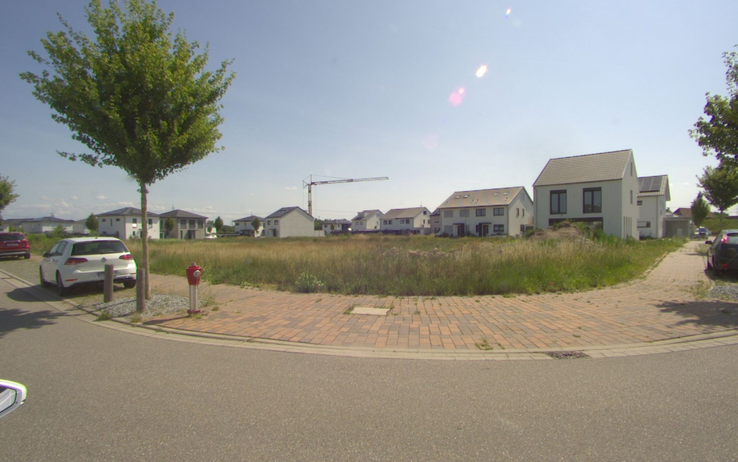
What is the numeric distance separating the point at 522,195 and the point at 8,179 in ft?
233

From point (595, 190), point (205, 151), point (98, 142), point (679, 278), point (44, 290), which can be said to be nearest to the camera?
point (98, 142)

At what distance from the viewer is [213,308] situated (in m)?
7.91

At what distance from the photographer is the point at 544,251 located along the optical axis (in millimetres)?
14022

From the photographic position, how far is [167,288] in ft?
35.8

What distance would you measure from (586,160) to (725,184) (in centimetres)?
1947

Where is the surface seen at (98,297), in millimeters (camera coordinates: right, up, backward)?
(-6692, -1588, -9553)

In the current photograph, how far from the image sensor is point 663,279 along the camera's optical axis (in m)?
11.6

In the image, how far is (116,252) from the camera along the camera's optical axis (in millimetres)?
10557

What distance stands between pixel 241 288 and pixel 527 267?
26.2 ft

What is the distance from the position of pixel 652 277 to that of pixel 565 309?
6.67 m

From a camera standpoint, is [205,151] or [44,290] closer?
[205,151]

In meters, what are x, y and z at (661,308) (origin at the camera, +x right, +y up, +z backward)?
(5.81, -1.48, -7.67)

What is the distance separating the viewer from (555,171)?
4266 centimetres

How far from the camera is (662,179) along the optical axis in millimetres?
57656

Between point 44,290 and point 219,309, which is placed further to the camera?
point 44,290

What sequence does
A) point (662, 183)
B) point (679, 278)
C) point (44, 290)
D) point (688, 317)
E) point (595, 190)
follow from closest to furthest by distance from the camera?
point (688, 317)
point (44, 290)
point (679, 278)
point (595, 190)
point (662, 183)

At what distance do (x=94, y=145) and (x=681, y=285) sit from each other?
14860 mm

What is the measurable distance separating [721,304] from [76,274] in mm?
14965

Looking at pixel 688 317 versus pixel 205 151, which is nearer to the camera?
pixel 688 317

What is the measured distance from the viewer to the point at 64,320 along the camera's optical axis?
7.30 m

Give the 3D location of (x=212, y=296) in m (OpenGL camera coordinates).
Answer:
(-3.58, -1.45, -8.86)

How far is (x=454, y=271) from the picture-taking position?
1007cm
